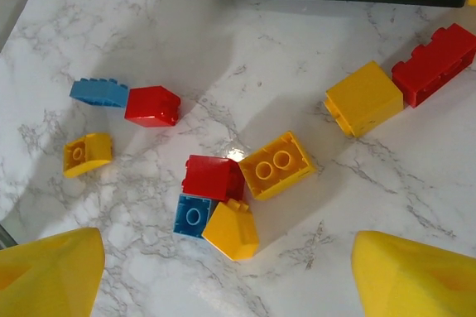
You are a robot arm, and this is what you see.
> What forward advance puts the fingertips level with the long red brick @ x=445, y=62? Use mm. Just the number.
127
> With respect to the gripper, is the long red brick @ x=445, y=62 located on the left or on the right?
right
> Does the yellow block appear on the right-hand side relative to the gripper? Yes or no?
yes
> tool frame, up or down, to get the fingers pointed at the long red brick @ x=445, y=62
up
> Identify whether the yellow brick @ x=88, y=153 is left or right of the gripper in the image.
left
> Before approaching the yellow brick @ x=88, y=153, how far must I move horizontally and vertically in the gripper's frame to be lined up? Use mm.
left: 146; down: 99
